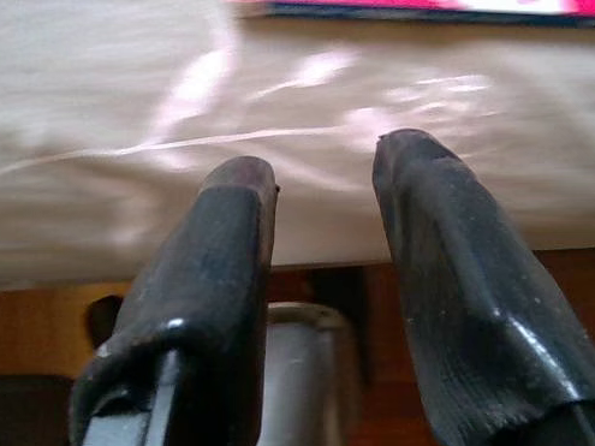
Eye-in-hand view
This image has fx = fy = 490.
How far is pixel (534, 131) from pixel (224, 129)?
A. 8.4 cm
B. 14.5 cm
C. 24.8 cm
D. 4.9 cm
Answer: B
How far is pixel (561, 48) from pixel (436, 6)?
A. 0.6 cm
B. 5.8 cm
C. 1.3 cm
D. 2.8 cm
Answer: B
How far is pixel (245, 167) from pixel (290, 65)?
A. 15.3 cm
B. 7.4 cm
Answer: A
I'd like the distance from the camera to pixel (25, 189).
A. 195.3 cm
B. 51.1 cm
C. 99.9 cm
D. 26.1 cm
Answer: D
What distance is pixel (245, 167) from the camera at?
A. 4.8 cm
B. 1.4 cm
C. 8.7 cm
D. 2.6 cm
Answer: C
